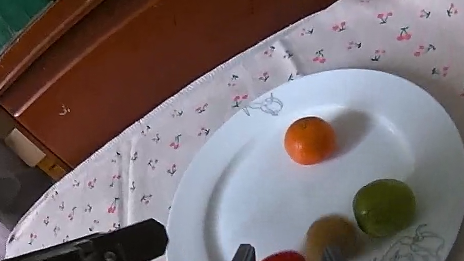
**Question:** Checking: how far is the white plate from my camera right now? Answer in cm. Digits only.
**Answer:** 27.5

**Question:** Measured side to side, is the green fruit @ x=384, y=204 larger than 1.5 centimeters? (Y/N)
**Answer:** Y

**Question:** Tell me how far it is between the orange @ x=311, y=138 and the white plate @ x=241, y=190. Answer in cm. Digits only.
**Answer:** 6.6

**Question:** Can you tell how far the green fruit @ x=384, y=204 is from the camera? Answer in cm. Digits only.
**Answer:** 18.9

